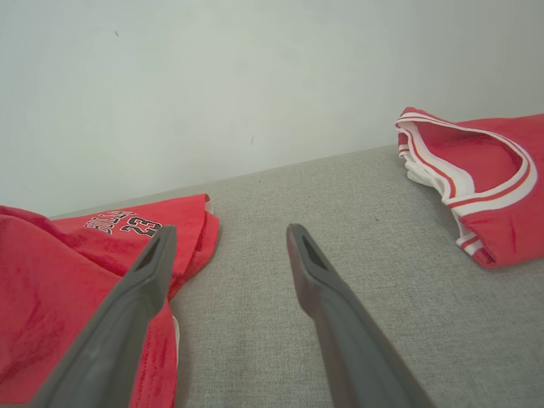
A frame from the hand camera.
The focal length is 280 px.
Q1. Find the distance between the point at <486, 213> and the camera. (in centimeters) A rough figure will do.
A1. 19

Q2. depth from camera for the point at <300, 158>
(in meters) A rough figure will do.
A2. 0.55

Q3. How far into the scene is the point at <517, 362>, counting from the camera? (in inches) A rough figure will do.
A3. 6

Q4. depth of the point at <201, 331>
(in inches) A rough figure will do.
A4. 7

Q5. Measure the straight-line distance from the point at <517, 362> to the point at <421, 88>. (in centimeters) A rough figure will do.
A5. 45

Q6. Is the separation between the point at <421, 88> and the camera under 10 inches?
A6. No

